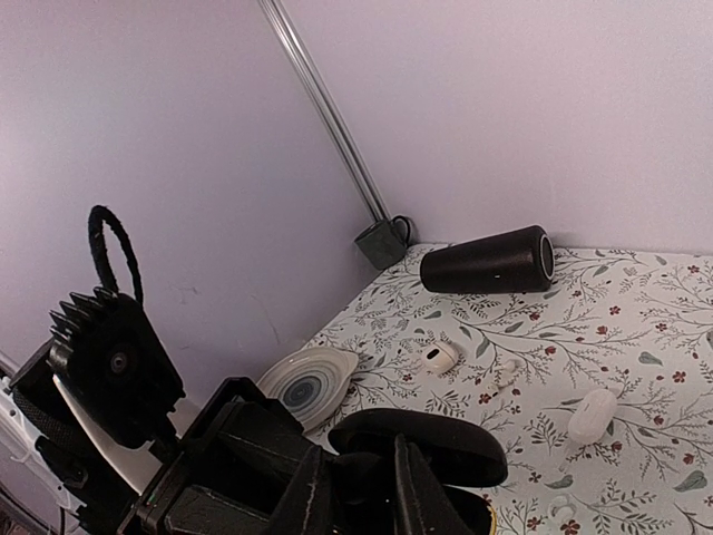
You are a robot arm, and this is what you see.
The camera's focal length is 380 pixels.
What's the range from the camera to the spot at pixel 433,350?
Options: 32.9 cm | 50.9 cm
50.9 cm
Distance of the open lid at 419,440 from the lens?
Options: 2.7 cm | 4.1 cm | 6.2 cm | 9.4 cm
9.4 cm
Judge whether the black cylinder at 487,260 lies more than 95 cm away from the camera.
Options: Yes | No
No
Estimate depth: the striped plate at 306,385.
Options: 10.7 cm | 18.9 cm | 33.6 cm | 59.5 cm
59.5 cm
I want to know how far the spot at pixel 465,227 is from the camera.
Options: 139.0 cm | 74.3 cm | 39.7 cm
74.3 cm
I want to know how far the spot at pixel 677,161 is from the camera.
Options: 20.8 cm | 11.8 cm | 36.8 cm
36.8 cm
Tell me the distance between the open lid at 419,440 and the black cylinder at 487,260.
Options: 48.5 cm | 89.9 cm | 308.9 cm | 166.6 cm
48.5 cm
